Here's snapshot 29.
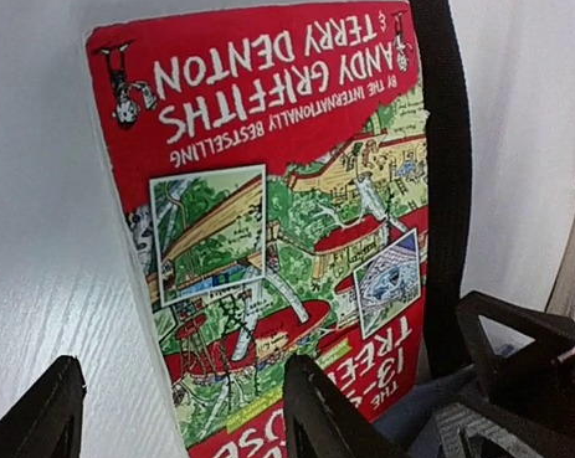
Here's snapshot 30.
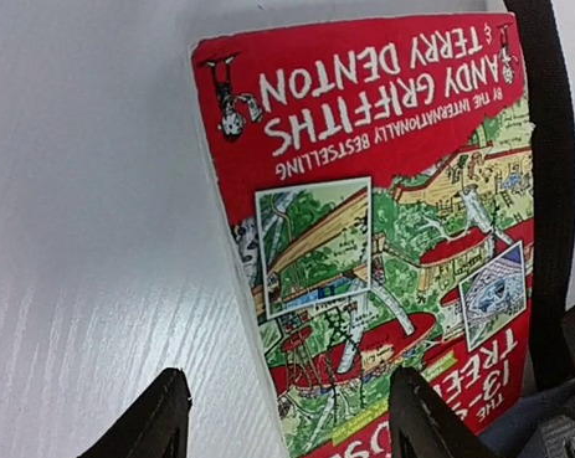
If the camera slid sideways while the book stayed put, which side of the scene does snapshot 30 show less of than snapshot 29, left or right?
right
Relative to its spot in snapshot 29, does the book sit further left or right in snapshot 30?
right
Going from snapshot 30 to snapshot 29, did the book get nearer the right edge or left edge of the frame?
left edge
